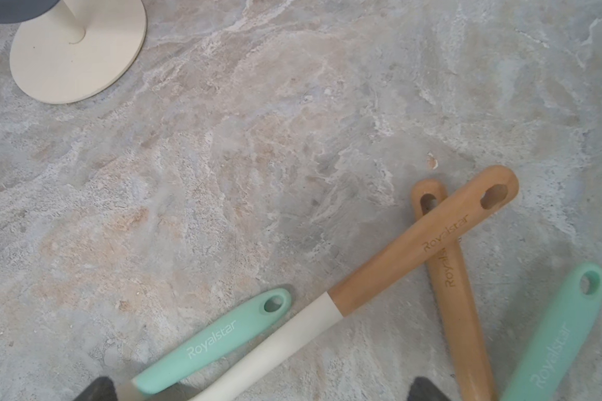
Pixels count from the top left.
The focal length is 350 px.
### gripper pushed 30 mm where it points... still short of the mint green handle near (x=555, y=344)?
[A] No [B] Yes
B

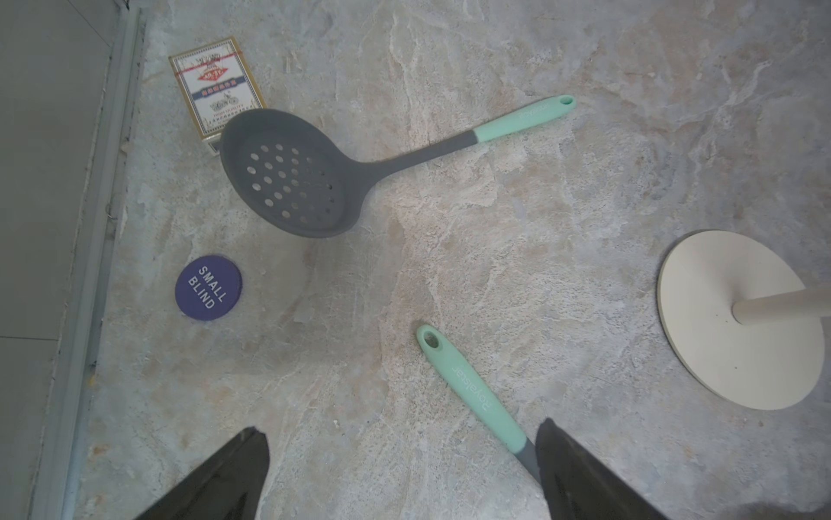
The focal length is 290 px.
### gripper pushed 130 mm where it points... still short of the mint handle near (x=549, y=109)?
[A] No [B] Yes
B

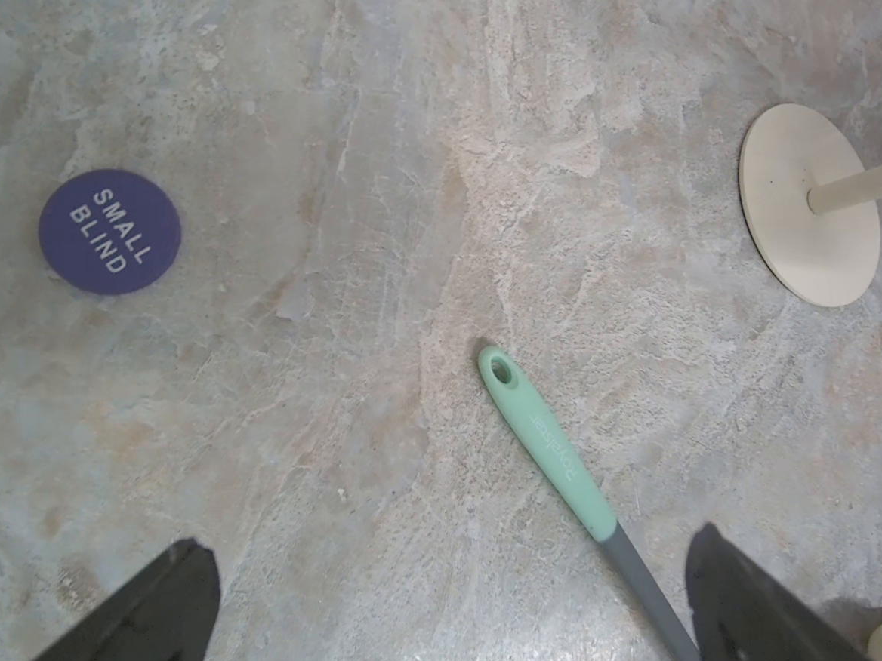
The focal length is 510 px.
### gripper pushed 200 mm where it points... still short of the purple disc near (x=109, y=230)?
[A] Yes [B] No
B

